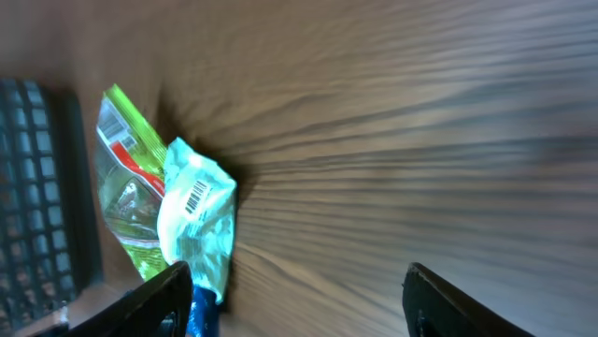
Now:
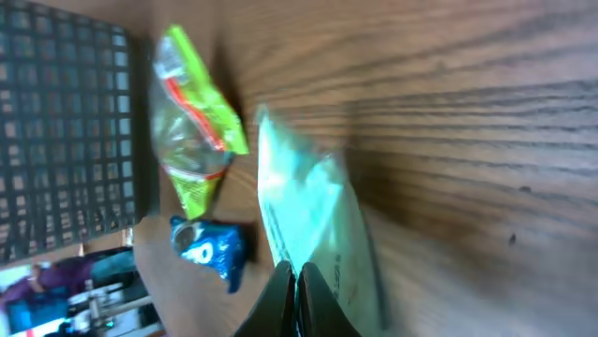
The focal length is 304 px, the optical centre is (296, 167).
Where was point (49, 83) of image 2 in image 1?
out of view
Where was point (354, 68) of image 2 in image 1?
[318, 126]
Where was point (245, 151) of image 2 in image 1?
hidden
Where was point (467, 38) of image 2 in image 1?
[423, 102]
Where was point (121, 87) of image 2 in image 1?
[43, 148]
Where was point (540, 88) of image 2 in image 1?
[491, 144]
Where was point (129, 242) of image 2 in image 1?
[63, 318]
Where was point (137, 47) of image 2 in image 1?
[57, 101]
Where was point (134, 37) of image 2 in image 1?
[52, 92]
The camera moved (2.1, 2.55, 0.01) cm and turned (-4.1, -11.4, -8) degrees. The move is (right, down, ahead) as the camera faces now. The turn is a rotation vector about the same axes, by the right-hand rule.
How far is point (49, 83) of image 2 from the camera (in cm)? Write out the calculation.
In image 1: out of view, so can't triangulate
Estimated depth ≈ 42.6 cm
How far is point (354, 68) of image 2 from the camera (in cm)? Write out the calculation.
In image 1: (318, 126)
Lens distortion: small
With the camera's turn undone = (318, 126) rotated by (4.1, 11.4, 8) degrees = (388, 110)
Disparity in y = 110 - 68 = 42 px
Pixels from centre = 110 - 167 = -57 px
Depth = (focal length · move down - pixels from centre · move ahead) / disparity = (304 · 2.55 - (-57) · 0.01) / 42 = (775.2 - (-0.57)) / 42 = 775.77 / 42 = 18.5 cm
